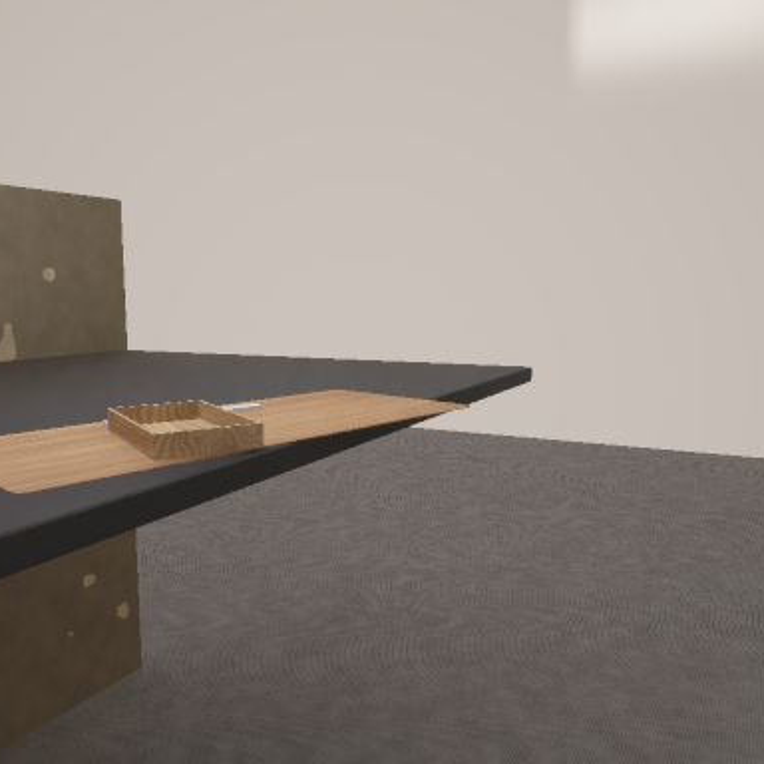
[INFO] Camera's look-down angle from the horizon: 7 degrees
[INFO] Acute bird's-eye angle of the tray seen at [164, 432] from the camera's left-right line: 58 degrees
